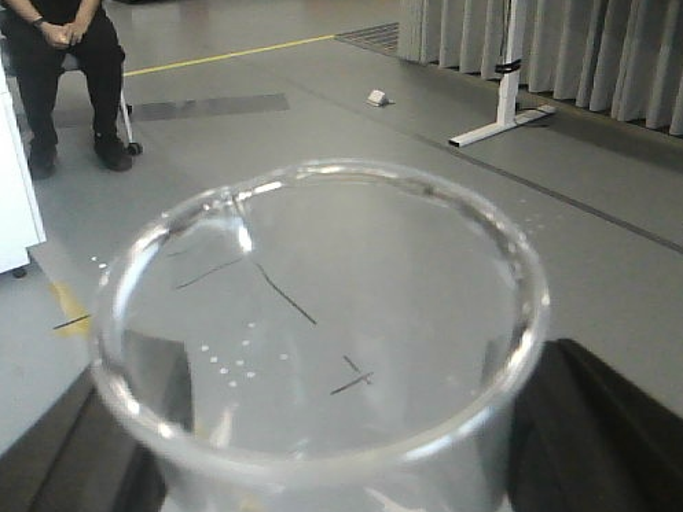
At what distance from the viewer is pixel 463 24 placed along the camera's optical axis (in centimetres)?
352.6

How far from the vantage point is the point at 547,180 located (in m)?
2.549

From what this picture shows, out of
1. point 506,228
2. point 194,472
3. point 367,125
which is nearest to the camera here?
point 194,472

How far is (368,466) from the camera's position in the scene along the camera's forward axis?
0.288ft

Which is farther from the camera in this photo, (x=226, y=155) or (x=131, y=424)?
(x=226, y=155)

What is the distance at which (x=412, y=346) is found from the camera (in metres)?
0.121

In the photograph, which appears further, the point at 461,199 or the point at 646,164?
the point at 646,164

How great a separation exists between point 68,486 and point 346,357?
0.058 meters

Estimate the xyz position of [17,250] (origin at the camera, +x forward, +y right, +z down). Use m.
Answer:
(1.977, -0.936, -0.017)

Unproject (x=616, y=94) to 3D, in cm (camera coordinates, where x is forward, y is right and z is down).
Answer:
(296.1, 120.6, -71.3)

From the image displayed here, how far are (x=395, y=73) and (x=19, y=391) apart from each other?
2.710 meters

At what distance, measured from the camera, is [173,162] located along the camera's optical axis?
2.734 m

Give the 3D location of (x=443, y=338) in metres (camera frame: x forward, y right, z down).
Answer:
(0.116, 0.017, 0.014)

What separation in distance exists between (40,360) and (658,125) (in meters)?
2.530

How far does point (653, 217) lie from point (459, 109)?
3.933ft

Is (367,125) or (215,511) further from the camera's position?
(367,125)

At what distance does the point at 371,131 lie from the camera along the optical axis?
3005mm

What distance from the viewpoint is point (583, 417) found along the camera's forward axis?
93 millimetres

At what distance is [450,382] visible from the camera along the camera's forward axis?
0.375 ft

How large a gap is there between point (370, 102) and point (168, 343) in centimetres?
332.7

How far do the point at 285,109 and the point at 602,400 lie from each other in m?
3.262

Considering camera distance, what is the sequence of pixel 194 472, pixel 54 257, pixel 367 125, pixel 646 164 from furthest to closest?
pixel 367 125 → pixel 646 164 → pixel 54 257 → pixel 194 472

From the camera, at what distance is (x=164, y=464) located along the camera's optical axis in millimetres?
96
